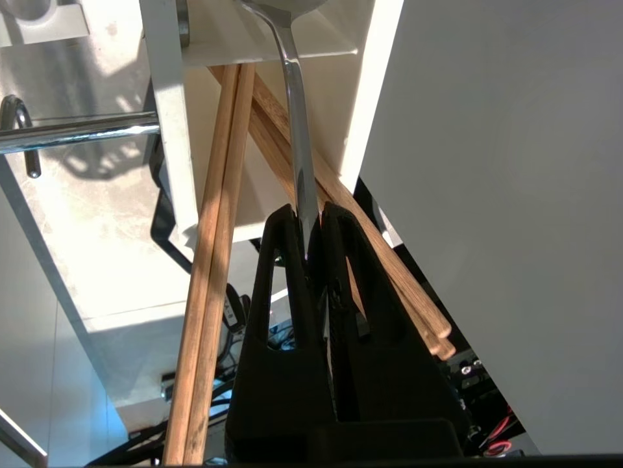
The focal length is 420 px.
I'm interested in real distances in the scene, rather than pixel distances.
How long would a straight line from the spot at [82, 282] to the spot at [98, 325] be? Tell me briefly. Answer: Roughly 200 mm.
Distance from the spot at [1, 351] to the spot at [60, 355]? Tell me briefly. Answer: Around 307 mm, point to point.
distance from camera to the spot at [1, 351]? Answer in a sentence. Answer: I'd estimate 550 mm.
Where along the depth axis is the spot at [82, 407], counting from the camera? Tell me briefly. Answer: Estimated at 940 mm.
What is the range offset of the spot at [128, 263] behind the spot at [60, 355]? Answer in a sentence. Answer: Depth difference is 170 mm.
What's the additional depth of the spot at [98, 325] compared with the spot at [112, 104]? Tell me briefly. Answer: Roughly 410 mm.
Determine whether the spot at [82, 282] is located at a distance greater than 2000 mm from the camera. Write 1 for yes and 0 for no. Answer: 0
